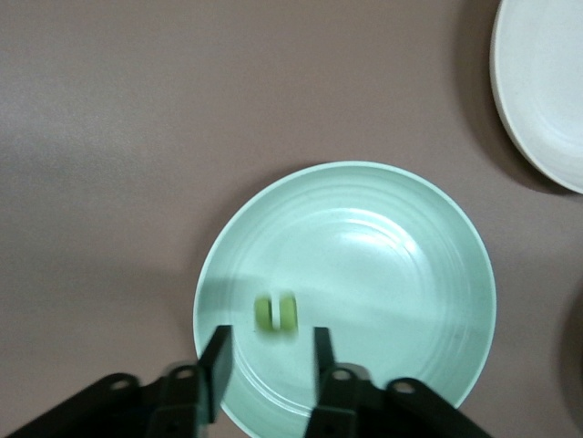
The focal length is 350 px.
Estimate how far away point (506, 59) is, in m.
0.237
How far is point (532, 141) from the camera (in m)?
0.246
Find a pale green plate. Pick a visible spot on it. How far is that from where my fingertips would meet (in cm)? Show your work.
Where the fingertips would meet: at (272, 356), depth ≈ 16.4 cm
Pale green plate: at (383, 262), depth ≈ 24.6 cm
Forward = object depth - fingertip depth = 24.6 - 16.4 = 8.2 cm
Right of the fingertips ≈ 7.3 cm
Down from the fingertips ≈ -3.5 cm
Distance = sqrt(forward^2 + right^2 + down^2) = sqrt(8.2^2 + 7.3^2 + (-3.5)^2) = 11.5 cm
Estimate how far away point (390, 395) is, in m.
0.107
